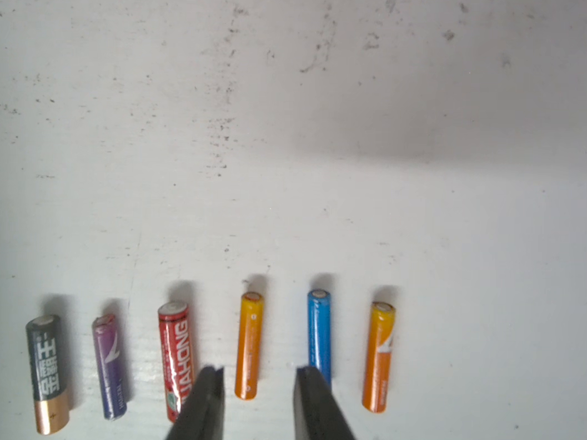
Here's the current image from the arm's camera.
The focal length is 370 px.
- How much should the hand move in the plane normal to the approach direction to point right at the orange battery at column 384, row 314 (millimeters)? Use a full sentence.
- Move the gripper 55 millimetres to the right and 30 millimetres down.
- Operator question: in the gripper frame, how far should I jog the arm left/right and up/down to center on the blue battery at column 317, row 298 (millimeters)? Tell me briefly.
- You'd move 28 millimetres to the right and 26 millimetres down.
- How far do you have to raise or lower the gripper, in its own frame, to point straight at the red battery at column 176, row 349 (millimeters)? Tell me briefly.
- It's 45 millimetres down in the gripper's frame.
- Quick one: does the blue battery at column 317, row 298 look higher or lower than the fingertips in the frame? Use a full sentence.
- In the frame, the blue battery at column 317, row 298 appears higher than the fingertips.
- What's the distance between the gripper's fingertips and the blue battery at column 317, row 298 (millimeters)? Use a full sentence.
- Measured from the fingertips, the blue battery at column 317, row 298 is 69 millimetres away.
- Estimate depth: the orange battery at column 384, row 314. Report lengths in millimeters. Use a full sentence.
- The distance between the lens and the orange battery at column 384, row 314 is 156 millimetres.
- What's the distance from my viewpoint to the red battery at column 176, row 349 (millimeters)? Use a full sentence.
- The distance from the camera to the red battery at column 176, row 349 is 159 millimetres.
